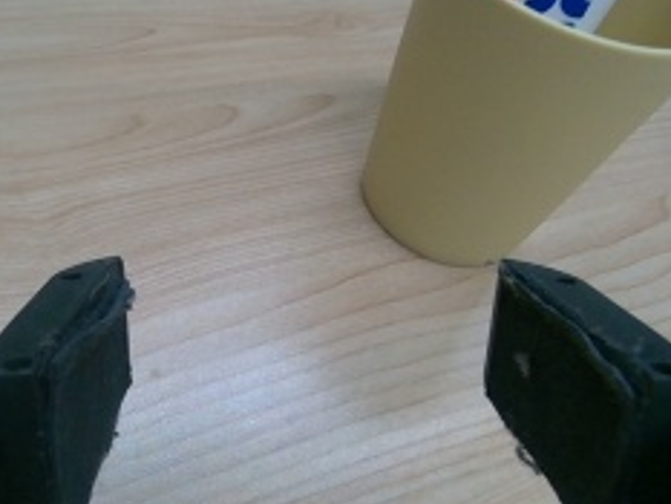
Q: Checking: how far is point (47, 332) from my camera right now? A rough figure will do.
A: 7cm
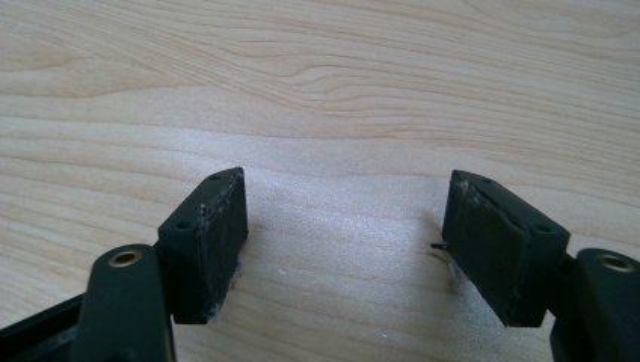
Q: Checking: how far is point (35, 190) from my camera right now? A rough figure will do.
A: 11cm
